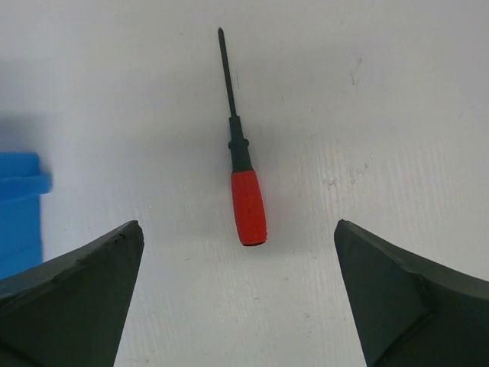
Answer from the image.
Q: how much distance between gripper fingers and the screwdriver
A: 0.098 m.
